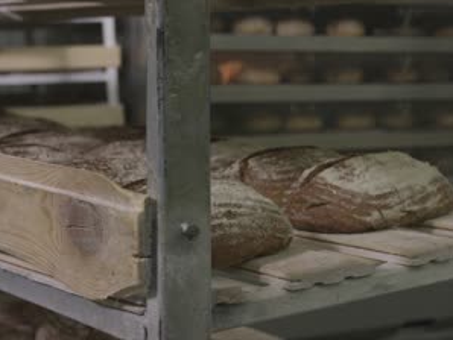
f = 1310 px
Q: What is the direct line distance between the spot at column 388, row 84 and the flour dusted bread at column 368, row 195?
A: Approximately 6.3 ft
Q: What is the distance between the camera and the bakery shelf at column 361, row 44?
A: Approximately 10.7 ft
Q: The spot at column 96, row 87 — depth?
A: Approximately 10.6 ft
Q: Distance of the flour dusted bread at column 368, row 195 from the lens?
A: Approximately 4.7 ft
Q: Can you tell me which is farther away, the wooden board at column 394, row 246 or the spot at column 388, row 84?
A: The spot at column 388, row 84
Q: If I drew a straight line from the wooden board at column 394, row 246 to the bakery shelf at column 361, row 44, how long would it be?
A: Approximately 6.3 ft
